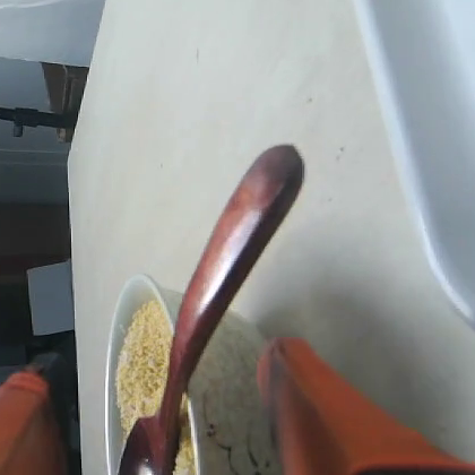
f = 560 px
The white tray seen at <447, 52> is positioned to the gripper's right.
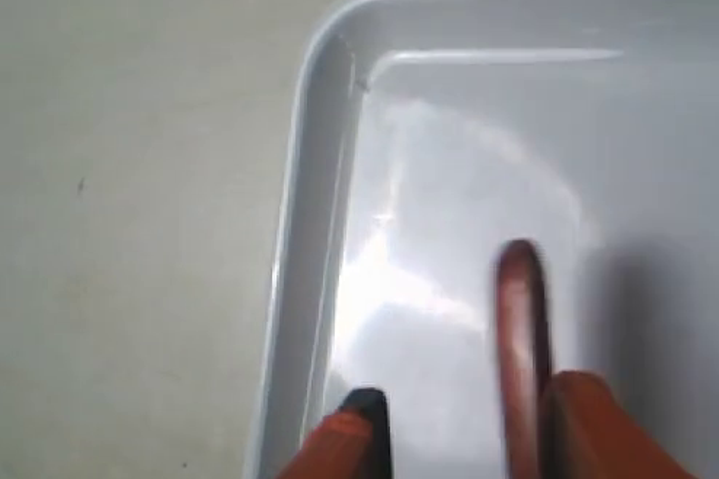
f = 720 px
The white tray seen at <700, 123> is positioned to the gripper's right.
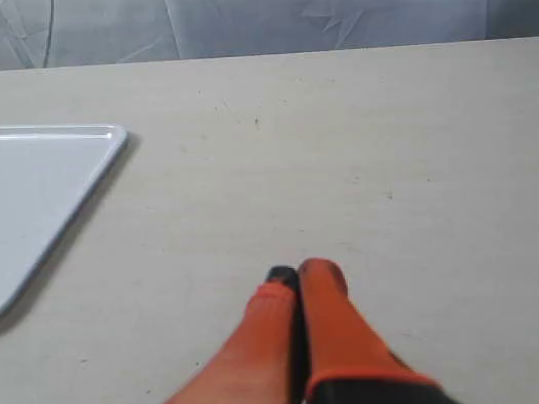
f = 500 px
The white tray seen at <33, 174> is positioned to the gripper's left.
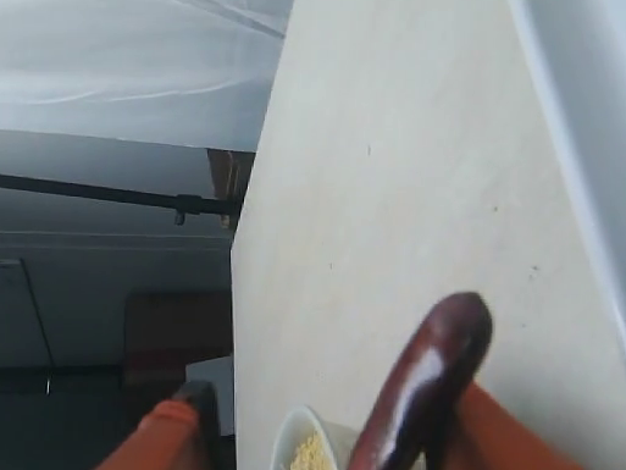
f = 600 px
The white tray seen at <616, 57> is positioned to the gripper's right.
